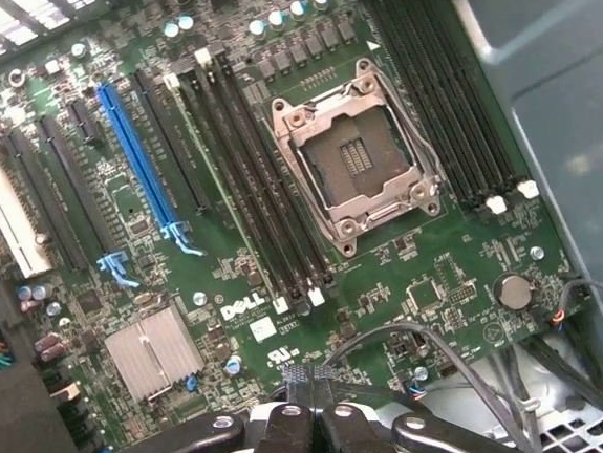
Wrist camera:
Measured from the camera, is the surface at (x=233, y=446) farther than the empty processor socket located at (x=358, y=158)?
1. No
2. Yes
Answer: 1
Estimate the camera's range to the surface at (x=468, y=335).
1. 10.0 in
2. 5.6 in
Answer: 1
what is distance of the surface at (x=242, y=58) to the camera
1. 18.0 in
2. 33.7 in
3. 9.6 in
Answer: 3
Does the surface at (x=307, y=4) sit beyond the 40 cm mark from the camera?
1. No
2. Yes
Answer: 1
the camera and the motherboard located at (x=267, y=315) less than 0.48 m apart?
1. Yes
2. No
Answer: 1
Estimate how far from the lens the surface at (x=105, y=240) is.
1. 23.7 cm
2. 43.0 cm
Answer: 1
